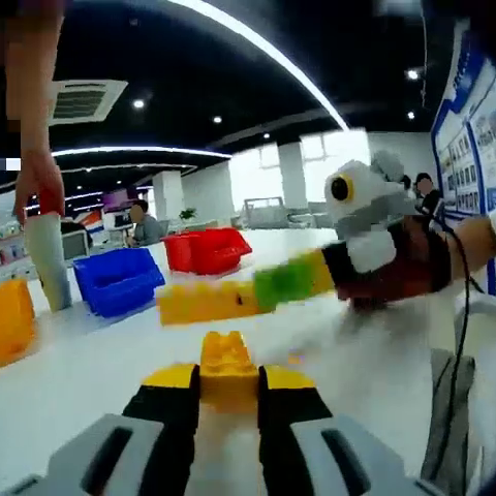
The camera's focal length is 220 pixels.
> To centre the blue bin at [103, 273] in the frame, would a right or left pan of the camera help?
left
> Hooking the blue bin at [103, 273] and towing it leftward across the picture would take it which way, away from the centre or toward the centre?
away from the centre
